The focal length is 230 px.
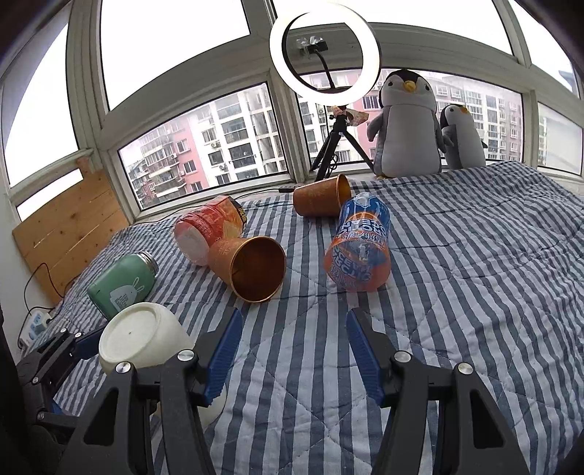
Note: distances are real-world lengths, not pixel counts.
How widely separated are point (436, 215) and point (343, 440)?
33.2 centimetres

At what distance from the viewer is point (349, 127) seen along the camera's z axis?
0.512m

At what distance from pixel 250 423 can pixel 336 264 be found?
0.523ft

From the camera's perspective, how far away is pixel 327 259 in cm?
21.7

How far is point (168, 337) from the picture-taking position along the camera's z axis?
114 millimetres

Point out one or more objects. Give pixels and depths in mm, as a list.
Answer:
- bed (457, 292): 185 mm

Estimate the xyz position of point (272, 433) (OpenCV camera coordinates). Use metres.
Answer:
(-0.015, 0.129, 0.124)

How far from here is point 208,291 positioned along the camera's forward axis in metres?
0.278

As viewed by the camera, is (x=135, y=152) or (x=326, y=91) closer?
(x=326, y=91)

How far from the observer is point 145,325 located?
119 millimetres

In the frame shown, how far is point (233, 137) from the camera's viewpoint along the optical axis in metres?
0.583

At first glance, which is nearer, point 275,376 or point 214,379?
point 214,379

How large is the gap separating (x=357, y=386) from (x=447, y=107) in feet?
2.142

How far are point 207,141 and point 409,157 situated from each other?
22.26 inches

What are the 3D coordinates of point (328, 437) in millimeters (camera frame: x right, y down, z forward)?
(25, 126, 116)

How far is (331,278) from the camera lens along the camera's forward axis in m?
0.232

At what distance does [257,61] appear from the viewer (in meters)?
0.403

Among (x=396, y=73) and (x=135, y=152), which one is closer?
(x=396, y=73)
